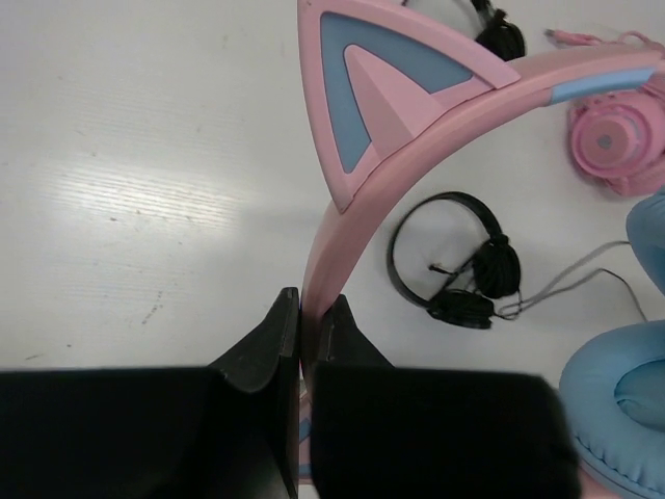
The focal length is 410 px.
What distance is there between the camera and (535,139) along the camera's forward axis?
1.831 ft

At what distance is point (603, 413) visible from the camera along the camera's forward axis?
0.165 meters

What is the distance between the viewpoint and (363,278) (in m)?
0.500

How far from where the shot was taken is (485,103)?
9.3 centimetres

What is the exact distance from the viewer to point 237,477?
0.176 ft

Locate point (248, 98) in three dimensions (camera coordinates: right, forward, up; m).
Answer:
(-0.094, 0.457, 0.174)

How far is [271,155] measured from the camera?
0.467m

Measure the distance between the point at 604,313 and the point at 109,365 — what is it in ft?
2.180

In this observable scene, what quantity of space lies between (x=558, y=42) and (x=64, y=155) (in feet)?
2.078

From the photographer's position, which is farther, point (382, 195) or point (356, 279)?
point (356, 279)

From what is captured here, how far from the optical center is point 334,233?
11.2cm

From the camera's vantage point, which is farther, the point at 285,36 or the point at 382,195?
the point at 285,36

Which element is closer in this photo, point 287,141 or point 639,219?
point 639,219

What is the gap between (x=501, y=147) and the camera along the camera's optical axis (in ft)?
1.786

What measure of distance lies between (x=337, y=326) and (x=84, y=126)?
16.95 inches

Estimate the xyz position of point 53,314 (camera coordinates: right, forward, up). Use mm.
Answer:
(-287, 416, -63)

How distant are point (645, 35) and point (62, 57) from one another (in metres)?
0.772
